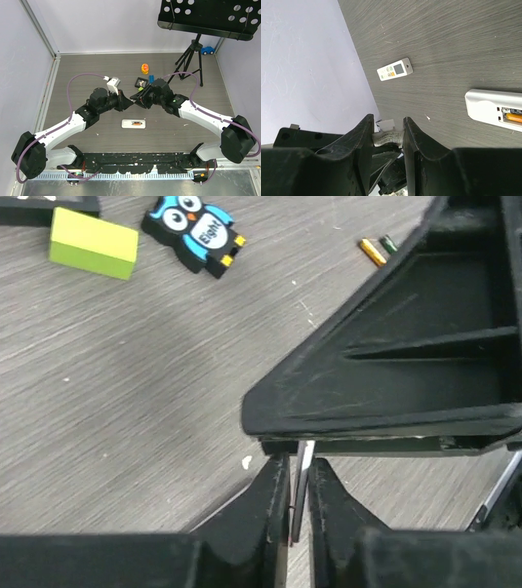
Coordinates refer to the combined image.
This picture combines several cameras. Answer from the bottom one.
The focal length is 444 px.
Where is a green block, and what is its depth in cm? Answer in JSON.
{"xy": [94, 244], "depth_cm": 28.3}
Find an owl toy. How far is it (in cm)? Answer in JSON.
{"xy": [197, 227], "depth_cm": 33.6}
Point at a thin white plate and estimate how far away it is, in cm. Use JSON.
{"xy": [304, 456], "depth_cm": 13.8}
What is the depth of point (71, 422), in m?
0.271
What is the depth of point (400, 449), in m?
0.157
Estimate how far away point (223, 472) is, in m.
0.317
